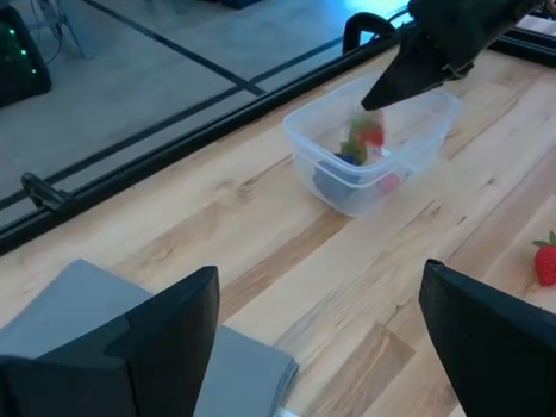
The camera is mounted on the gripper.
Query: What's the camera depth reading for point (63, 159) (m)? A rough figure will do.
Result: 2.0m
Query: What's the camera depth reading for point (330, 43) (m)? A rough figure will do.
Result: 2.8m
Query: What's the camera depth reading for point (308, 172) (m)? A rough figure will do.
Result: 0.4m
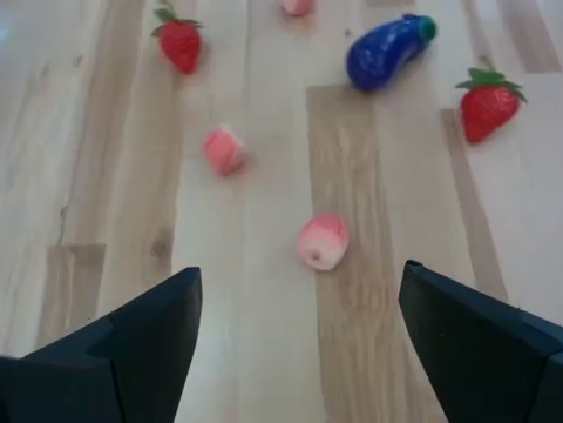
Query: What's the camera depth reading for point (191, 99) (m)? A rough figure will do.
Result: 0.3m
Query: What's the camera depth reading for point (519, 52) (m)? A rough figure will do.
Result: 0.3m
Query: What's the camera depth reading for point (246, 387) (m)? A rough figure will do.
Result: 0.2m
